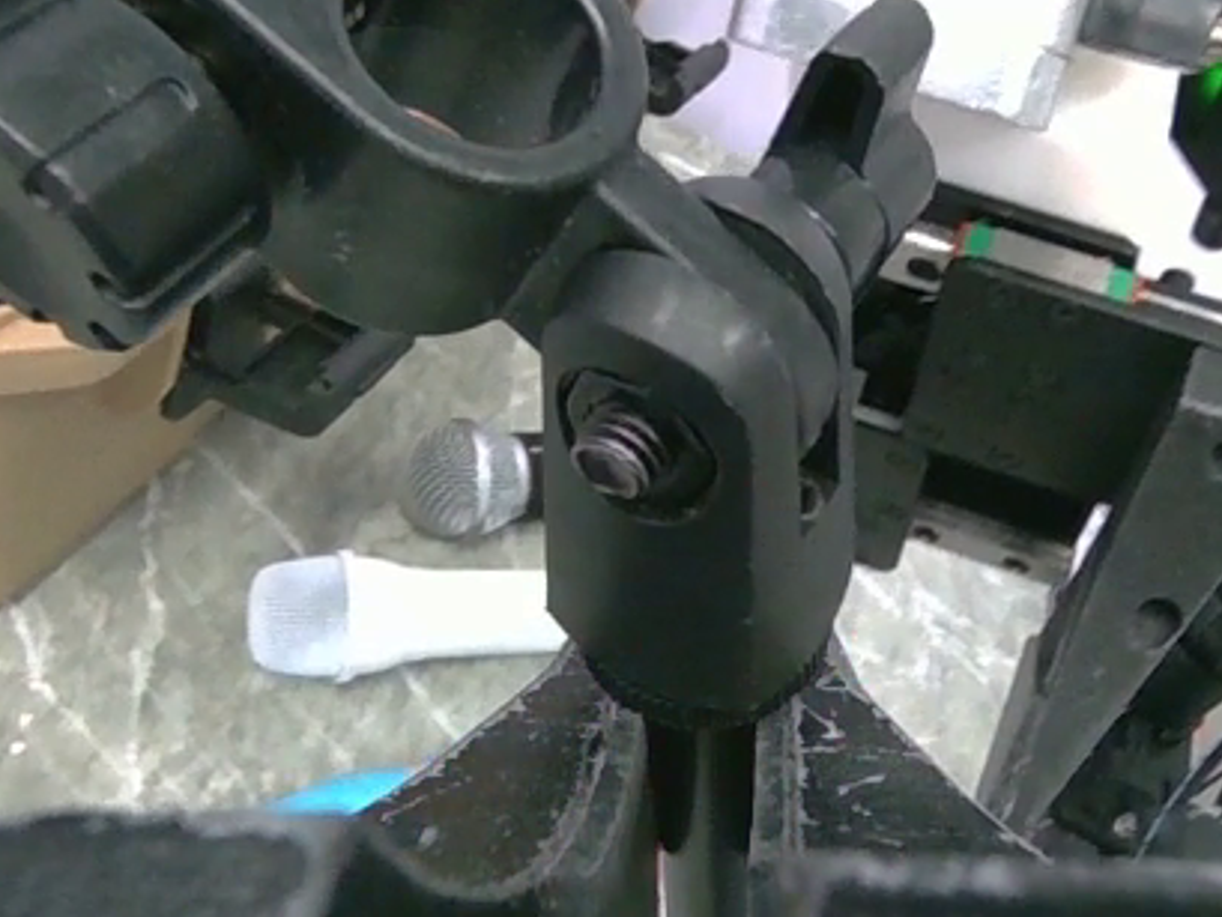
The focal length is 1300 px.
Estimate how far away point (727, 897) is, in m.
0.117
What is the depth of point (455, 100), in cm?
8.4
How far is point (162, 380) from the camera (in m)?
0.402
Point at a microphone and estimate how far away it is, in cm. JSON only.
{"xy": [360, 616], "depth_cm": 47.0}
